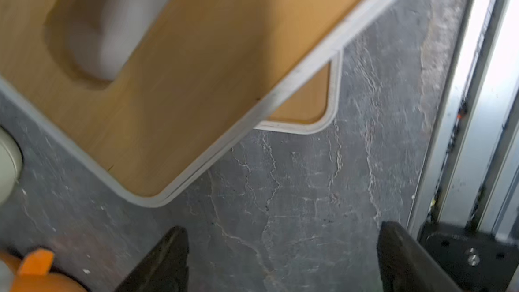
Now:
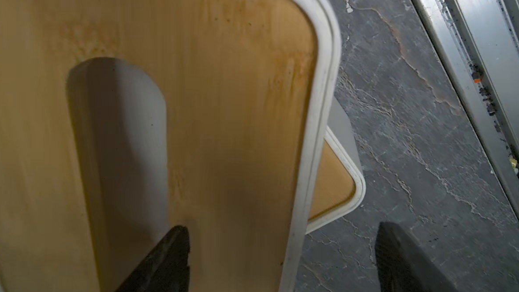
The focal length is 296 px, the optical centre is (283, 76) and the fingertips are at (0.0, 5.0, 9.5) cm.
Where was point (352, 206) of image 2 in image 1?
[312, 131]
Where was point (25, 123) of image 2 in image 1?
out of view
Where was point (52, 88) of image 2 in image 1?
out of view
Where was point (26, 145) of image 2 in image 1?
out of view
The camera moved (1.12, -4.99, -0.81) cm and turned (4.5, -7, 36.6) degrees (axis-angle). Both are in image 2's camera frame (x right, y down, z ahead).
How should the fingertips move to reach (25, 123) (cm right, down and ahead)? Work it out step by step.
Match in image 1: out of view, so can't triangulate
Depth ≈ 9.5 cm
Right of the camera = (x - centre x) · depth / focal length = (25 - 283) · 9.5 / 296 = -8.3 cm
Down from the camera = (y - centre y) · depth / focal length = (123 - 76) · 9.5 / 296 = 1.5 cm
Offset = (right, down, depth) - fingertips = (-8.3, 1.5, 9.5) - (0.0, 5.0, 9.5) = (-8.3, -3.5, 0.0) cm
Between the fingers? no
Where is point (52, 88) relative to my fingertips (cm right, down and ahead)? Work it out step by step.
Match in image 1: out of view, so can't triangulate
Depth ≈ 9.0 cm
Right of the camera = (x - centre x) · depth / focal length = (52 - 283) · 9.0 / 296 = -7.0 cm
Down from the camera = (y - centre y) · depth / focal length = (88 - 76) · 9.0 / 296 = 0.4 cm
Offset = (right, down, depth) - fingertips = (-7.0, 0.4, 9.0) - (0.0, 5.0, 9.5) = (-7.0, -4.6, -0.5) cm
Between the fingers? no
